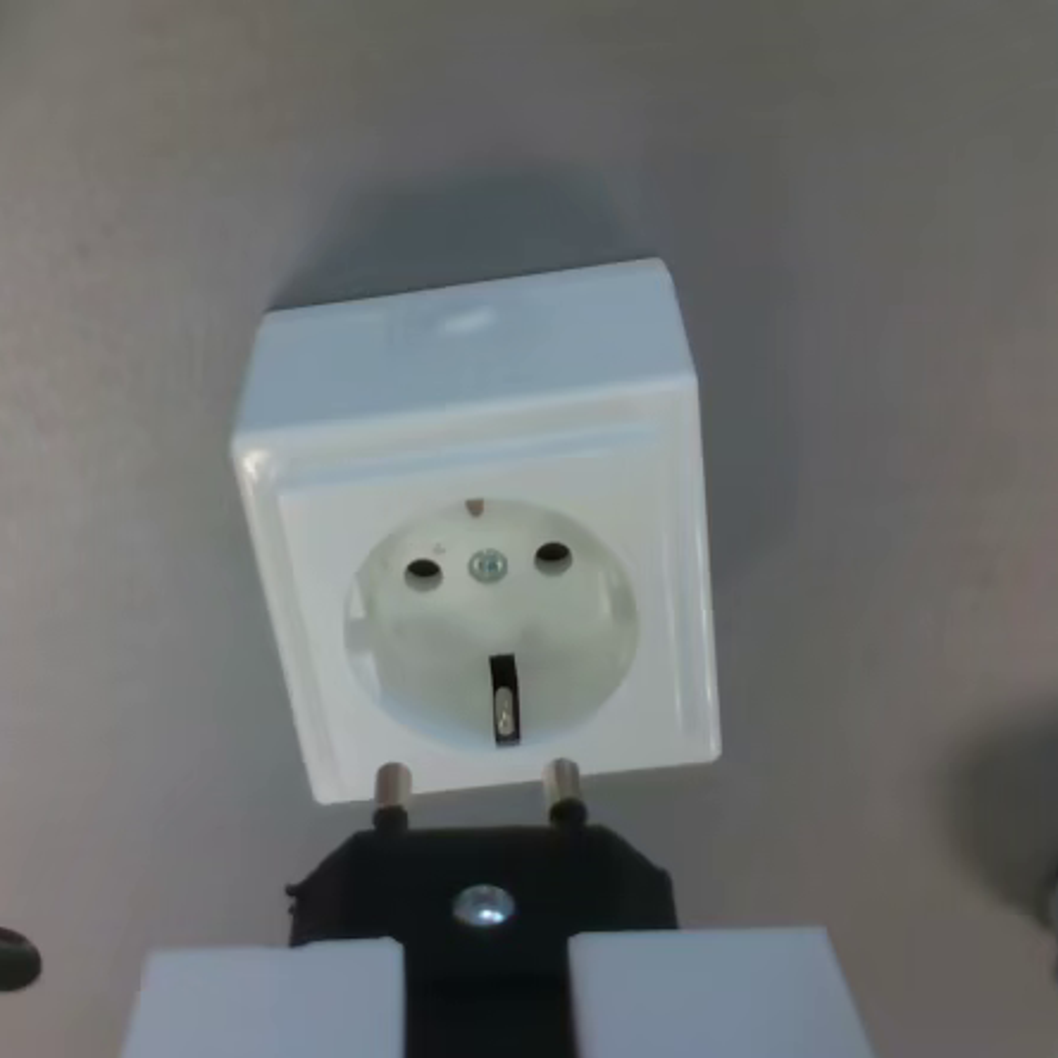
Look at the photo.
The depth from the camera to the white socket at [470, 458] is 0.185 m.
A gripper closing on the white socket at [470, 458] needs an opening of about 0.059 m.
